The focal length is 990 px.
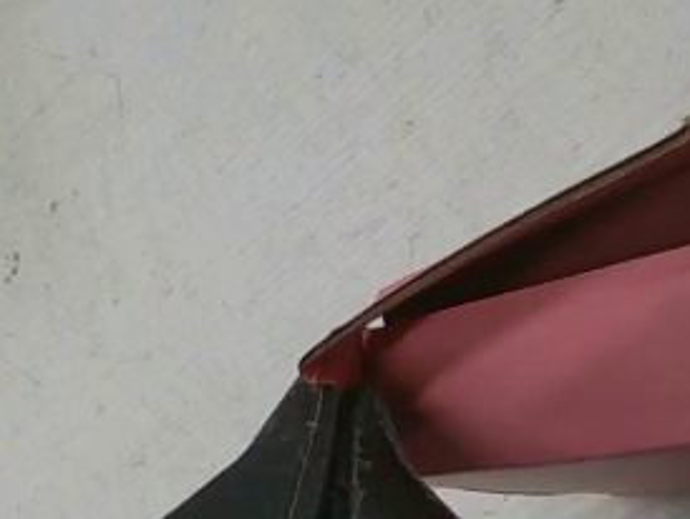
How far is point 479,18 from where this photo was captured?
0.811 ft

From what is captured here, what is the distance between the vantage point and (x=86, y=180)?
1.085 ft

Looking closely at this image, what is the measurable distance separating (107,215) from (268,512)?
240 millimetres

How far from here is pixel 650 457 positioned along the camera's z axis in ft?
0.39

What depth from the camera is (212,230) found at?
0.29m

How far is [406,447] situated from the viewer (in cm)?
13.5

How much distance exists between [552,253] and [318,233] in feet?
0.46

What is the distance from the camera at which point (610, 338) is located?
0.12m

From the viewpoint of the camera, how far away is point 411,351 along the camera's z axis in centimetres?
13.4

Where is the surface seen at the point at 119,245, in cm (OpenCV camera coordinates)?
(-7.0, -0.4, 31.1)

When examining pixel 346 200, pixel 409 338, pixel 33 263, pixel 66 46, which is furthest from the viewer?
pixel 66 46

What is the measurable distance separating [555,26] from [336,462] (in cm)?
15.5

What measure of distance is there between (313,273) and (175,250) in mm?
55

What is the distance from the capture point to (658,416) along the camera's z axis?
11.3cm

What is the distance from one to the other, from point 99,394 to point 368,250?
10.3 cm

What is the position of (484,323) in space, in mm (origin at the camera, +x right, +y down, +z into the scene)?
(18, 8, 126)

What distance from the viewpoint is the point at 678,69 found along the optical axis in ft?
0.69

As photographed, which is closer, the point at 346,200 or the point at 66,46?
the point at 346,200

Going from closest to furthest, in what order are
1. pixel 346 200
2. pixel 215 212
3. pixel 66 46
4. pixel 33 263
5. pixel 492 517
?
pixel 492 517 < pixel 346 200 < pixel 215 212 < pixel 33 263 < pixel 66 46

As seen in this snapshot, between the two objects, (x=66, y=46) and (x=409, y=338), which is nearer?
(x=409, y=338)

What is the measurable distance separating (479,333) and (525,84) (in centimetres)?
12.1

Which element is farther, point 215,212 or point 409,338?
point 215,212

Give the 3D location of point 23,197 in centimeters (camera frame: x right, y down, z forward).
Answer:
(-11.2, -2.1, 35.0)
